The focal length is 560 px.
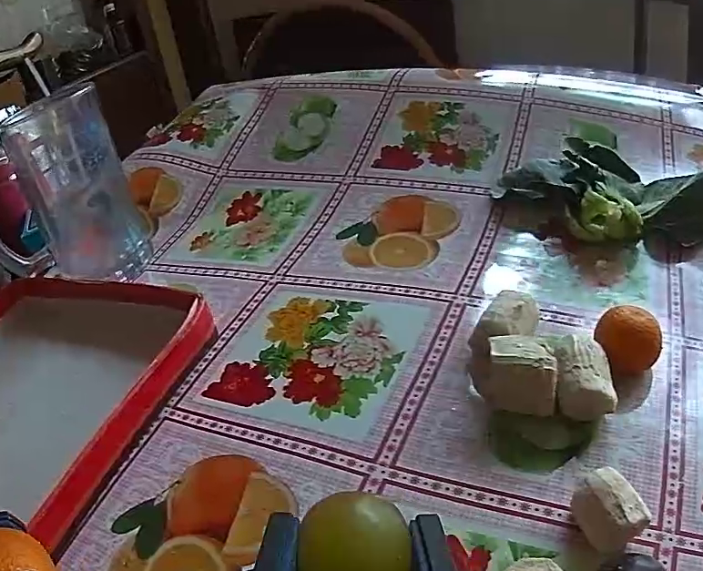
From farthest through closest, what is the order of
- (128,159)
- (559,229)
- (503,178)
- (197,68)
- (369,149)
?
1. (197,68)
2. (128,159)
3. (369,149)
4. (503,178)
5. (559,229)

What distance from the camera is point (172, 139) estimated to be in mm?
520

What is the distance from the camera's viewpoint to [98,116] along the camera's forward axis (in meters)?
0.363

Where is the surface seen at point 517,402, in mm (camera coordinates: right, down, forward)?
(72, 49, 232)

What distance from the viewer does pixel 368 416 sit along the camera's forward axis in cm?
25.5

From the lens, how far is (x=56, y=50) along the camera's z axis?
1.289 m

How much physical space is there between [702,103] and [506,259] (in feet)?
0.957

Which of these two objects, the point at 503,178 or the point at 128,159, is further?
the point at 128,159

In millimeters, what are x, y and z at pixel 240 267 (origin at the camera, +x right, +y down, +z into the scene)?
(-78, -14, 392)

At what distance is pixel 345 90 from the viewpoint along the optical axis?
521 mm

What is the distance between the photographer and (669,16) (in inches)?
45.50

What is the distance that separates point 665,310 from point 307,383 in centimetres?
20.4

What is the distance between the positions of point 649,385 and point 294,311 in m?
0.203

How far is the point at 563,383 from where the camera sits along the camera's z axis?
226 mm

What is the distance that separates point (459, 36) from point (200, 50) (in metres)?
0.847

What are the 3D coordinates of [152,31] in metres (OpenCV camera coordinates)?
(-0.603, -0.815, 1.547)

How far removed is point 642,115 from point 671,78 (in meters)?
1.077

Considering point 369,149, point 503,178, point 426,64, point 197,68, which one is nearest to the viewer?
point 503,178

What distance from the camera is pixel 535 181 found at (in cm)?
37.0

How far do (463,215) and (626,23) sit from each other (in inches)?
50.47

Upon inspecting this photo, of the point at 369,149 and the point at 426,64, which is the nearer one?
the point at 369,149

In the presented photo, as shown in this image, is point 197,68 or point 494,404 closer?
point 494,404

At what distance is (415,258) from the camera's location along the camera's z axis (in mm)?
358
